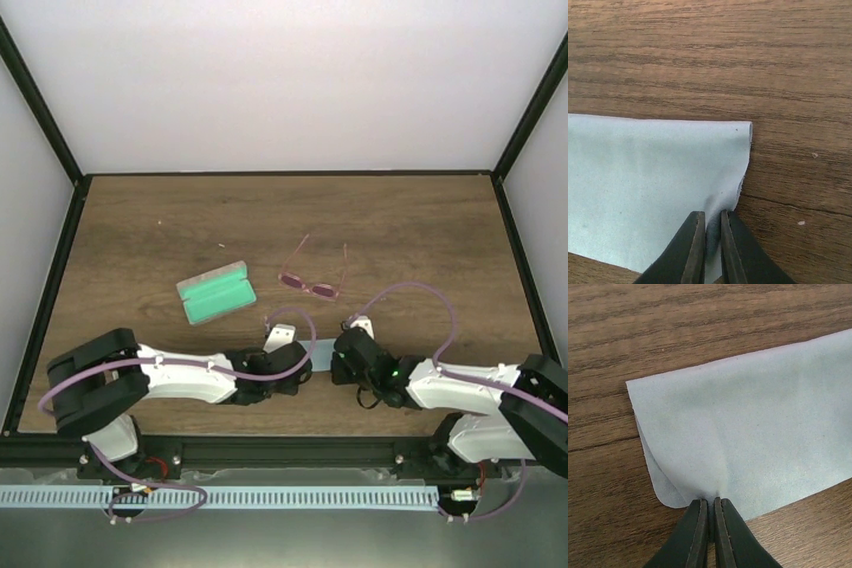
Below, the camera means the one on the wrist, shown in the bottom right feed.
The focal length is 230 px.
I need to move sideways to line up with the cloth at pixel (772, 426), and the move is 2.8 centimetres to the right.
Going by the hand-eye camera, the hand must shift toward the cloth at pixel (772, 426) up.
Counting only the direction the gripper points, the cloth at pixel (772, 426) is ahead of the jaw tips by 2.5 centimetres.
